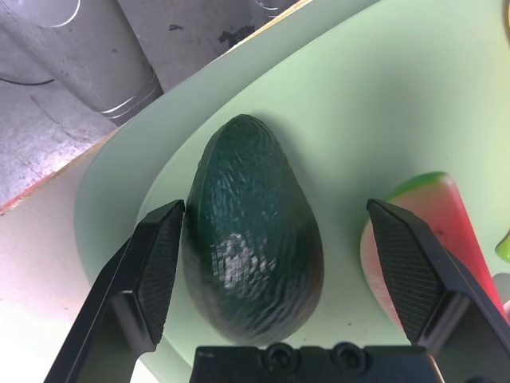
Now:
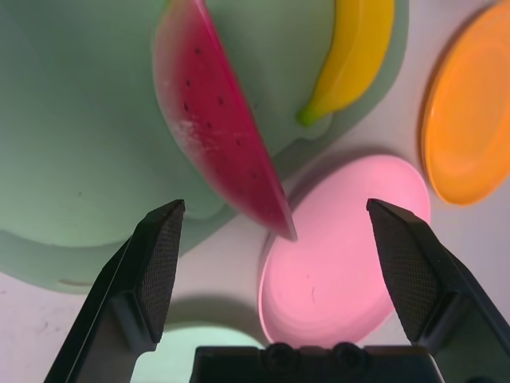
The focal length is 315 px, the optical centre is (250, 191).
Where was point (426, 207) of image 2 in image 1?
out of view
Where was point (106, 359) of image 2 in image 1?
on the gripper
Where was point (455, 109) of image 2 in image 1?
out of view
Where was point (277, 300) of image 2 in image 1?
out of view
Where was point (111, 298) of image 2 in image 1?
on the gripper
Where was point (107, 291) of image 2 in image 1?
on the gripper
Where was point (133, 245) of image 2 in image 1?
on the gripper
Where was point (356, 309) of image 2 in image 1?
out of view
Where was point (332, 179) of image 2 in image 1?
out of view
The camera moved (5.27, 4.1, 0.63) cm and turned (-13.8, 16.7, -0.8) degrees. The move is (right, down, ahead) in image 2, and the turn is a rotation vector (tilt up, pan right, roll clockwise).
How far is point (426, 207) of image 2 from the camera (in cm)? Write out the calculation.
Same point in image 1: out of view, so can't triangulate
Estimated depth ≈ 29.6 cm
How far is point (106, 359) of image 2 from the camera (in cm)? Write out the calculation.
Same point in image 1: it moves with the camera, so can't triangulate
Estimated depth ≈ 7.2 cm
